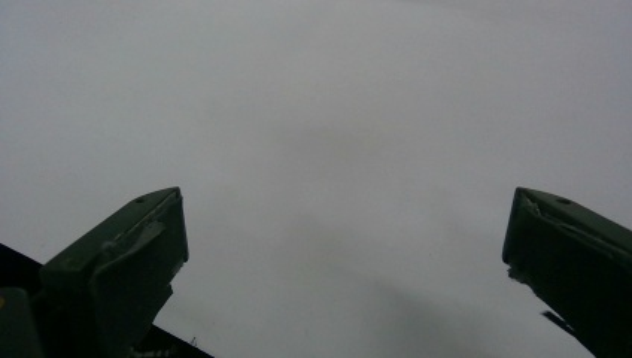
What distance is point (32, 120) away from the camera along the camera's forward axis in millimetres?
197

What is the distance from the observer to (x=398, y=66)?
0.21 metres

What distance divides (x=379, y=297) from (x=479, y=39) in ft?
0.63

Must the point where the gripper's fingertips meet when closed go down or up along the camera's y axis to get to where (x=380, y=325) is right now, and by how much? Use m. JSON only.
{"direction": "down", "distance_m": 0.054}

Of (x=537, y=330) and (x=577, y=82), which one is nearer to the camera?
(x=537, y=330)

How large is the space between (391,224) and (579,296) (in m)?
0.09

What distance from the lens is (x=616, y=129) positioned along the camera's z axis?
17.9cm

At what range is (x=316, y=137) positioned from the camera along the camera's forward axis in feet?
0.59

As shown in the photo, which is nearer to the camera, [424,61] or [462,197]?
[462,197]

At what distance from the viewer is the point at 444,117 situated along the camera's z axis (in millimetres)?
187

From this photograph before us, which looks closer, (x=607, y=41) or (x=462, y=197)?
(x=462, y=197)

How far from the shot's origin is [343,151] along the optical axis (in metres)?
0.17

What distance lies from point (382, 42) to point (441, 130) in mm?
83

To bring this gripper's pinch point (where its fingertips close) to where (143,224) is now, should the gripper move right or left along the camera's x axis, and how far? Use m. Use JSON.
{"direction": "left", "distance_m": 0.047}

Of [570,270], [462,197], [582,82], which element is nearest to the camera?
[570,270]

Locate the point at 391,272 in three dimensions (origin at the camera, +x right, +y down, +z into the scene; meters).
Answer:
(0.033, 0.041, 0.142)

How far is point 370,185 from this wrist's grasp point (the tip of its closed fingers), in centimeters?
5.6

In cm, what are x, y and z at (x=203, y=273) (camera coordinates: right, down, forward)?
(-5.0, 4.3, 14.6)

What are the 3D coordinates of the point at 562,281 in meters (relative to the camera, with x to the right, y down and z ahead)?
(0.055, 0.023, 0.072)

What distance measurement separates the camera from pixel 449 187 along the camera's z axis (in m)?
0.16

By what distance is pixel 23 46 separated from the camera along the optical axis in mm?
236

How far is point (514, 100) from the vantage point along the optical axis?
0.19 meters

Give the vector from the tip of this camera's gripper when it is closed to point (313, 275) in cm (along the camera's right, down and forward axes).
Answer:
(-1.0, 3.6, 3.2)

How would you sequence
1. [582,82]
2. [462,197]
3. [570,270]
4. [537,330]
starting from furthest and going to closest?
1. [582,82]
2. [462,197]
3. [537,330]
4. [570,270]

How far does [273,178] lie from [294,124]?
37 mm

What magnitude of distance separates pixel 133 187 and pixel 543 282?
17.6cm

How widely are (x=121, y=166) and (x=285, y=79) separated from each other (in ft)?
0.35
